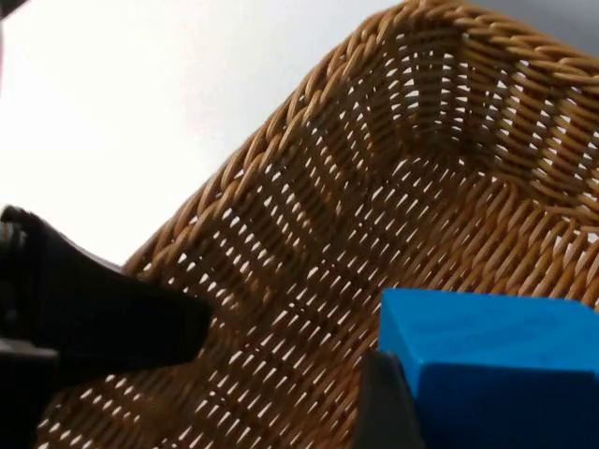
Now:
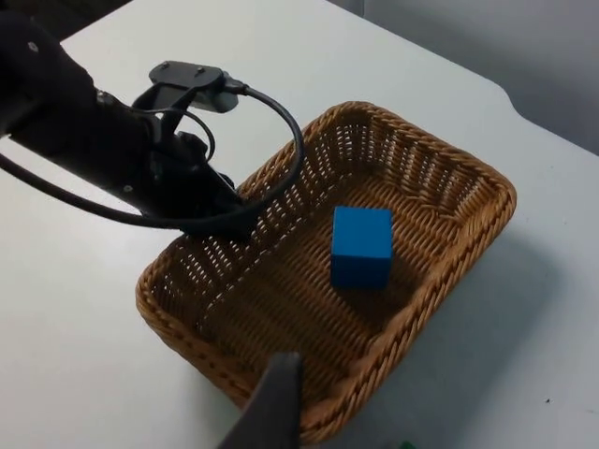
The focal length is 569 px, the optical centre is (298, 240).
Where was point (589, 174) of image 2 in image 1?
out of view
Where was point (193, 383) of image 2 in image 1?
out of view
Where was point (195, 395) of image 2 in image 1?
out of view
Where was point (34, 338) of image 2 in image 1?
out of view
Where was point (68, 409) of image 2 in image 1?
out of view
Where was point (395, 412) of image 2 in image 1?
out of view
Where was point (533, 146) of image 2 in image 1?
out of view
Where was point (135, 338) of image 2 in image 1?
out of view
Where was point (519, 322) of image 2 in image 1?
out of view
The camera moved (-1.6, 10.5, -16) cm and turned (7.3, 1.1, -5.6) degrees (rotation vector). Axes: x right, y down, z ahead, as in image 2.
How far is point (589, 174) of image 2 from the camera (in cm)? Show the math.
In image 1: out of view, so can't triangulate
Depth ≈ 58.4 cm
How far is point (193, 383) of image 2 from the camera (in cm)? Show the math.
In image 1: out of view, so can't triangulate
Depth ≈ 47.7 cm
